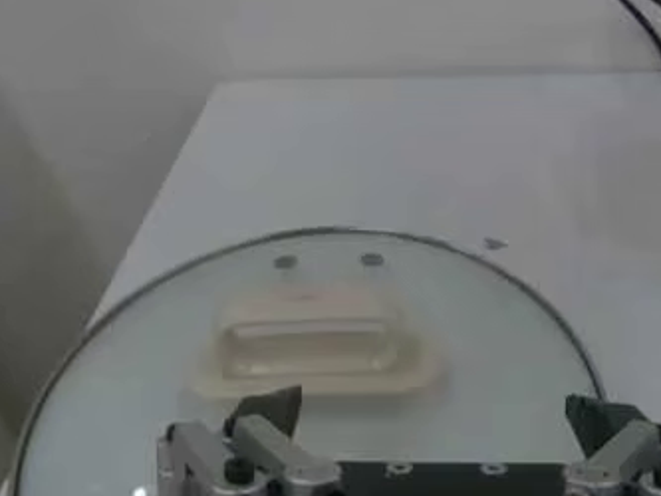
Q: Please compute the straight-line distance between the point at (118, 143) and the point at (366, 94).
[A] 18.8cm
[B] 38.4cm
[C] 54.7cm
[D] 26.9cm
A: [D]
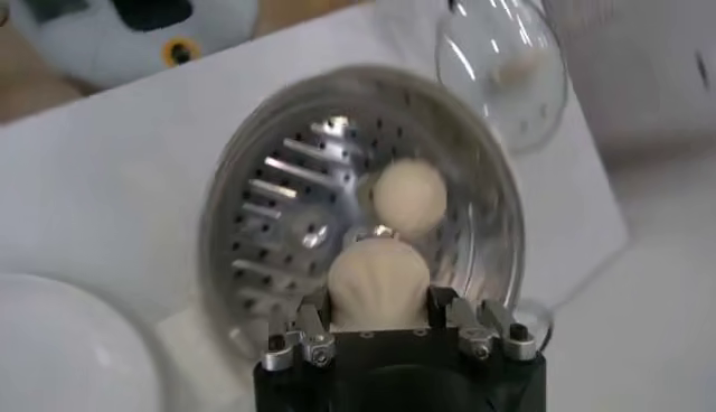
Q: Please compute the straight-line distance between the point at (632, 271) and the point at (417, 113).
[A] 52.4cm
[B] 102.5cm
[C] 26.8cm
A: [A]
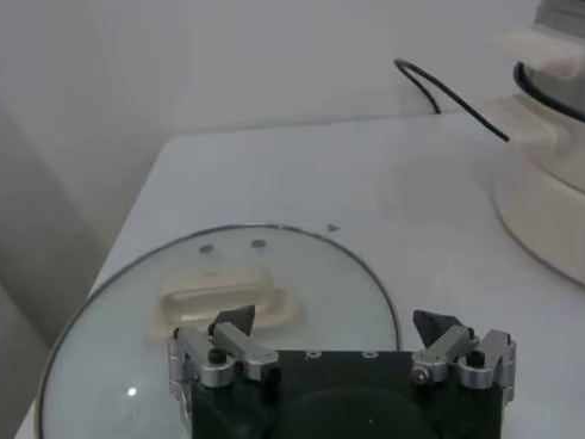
Q: Please compute the straight-line distance between the point at (29, 51) and the point at (83, 178).
[A] 32.7cm
[B] 53.4cm
[C] 12.2cm
[D] 20.0cm
A: [D]
